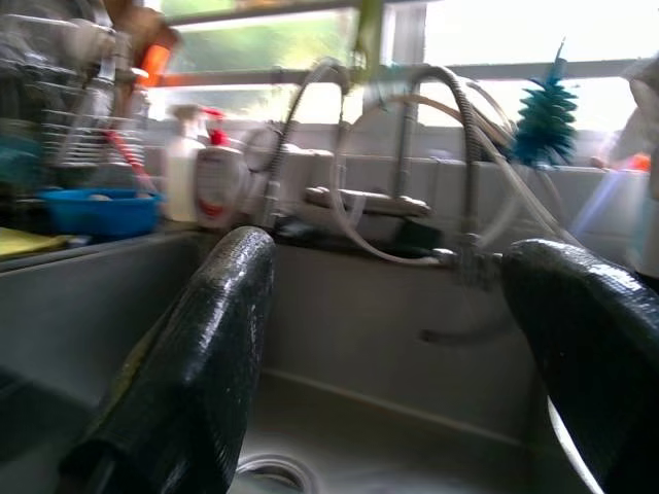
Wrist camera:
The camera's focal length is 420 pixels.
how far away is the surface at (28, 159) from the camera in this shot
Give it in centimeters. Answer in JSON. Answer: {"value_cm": 67.4}
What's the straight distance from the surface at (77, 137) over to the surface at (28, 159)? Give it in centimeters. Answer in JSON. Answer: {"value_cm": 8.7}
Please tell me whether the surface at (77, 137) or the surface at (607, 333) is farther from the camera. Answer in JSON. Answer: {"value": "surface at (77, 137)"}
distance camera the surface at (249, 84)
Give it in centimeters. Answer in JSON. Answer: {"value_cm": 71.0}
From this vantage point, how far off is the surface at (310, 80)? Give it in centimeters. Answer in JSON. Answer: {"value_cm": 46.7}
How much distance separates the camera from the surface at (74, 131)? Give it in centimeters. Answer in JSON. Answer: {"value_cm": 67.0}
